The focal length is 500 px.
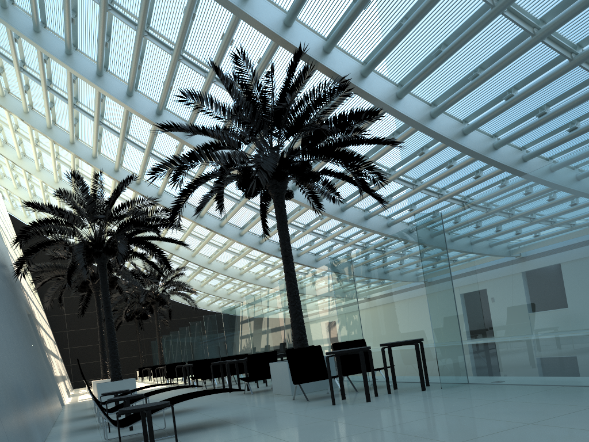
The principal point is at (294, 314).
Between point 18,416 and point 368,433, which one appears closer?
point 368,433

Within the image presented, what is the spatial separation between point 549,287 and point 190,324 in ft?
61.5

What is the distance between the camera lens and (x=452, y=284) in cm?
766

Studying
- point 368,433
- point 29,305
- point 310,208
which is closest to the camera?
point 368,433

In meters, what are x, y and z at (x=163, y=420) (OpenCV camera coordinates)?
(-2.21, 1.79, 8.45)

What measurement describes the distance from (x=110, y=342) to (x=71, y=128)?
954cm

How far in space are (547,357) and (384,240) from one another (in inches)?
150

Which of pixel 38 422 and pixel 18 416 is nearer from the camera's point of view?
pixel 18 416

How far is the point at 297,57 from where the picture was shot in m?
9.66

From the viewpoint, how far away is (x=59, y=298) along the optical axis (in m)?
20.3

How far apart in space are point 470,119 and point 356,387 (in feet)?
23.7

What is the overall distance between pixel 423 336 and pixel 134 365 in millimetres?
32891

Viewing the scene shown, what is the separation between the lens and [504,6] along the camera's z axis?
844 cm

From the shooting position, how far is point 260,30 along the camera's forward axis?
10280mm

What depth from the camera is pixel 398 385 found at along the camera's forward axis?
8.65 metres

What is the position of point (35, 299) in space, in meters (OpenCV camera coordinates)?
(-13.66, -0.78, 26.44)

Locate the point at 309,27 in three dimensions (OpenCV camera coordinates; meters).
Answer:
(0.32, -6.07, 10.61)

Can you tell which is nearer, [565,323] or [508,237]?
[565,323]

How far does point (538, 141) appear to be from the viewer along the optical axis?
40.5 feet

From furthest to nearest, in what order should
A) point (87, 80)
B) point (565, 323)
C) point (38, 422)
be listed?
point (87, 80)
point (38, 422)
point (565, 323)

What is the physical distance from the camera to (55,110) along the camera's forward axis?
62.4 feet

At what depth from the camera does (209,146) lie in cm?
1069

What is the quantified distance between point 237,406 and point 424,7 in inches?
309
